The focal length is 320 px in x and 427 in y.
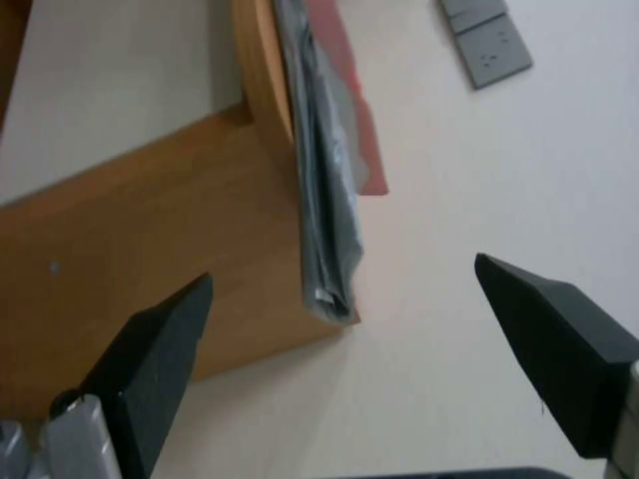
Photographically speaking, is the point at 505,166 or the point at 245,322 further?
the point at 505,166

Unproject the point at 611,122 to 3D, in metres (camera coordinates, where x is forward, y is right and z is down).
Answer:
(0.427, 0.387, -0.117)

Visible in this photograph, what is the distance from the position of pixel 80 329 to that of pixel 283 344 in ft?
0.700

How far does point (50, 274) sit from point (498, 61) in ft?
1.903

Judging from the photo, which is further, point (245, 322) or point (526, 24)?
point (526, 24)

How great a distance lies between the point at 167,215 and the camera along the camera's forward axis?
0.616ft

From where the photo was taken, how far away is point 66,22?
206 mm

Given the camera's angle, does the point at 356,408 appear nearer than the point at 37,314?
No

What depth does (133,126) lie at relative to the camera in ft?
0.551

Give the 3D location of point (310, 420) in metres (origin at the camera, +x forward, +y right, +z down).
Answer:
(0.401, -0.012, 0.168)

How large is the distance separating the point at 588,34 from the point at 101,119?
2.045 ft

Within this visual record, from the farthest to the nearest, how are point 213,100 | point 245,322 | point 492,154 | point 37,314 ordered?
point 492,154 > point 245,322 > point 37,314 > point 213,100

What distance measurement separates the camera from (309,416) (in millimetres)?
403

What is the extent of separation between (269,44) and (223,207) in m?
0.077

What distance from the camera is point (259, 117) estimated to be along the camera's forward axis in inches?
5.80

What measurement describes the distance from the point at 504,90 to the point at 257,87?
0.474 meters

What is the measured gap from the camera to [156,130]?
0.538 feet

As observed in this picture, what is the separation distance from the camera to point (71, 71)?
191 mm

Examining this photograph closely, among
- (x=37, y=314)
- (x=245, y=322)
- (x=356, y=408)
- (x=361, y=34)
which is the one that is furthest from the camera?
(x=361, y=34)

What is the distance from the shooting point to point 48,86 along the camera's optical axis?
0.193 meters

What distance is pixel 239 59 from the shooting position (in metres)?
0.138

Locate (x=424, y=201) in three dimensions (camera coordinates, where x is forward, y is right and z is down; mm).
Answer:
(459, 147, -41)

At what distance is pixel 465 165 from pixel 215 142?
40.2cm
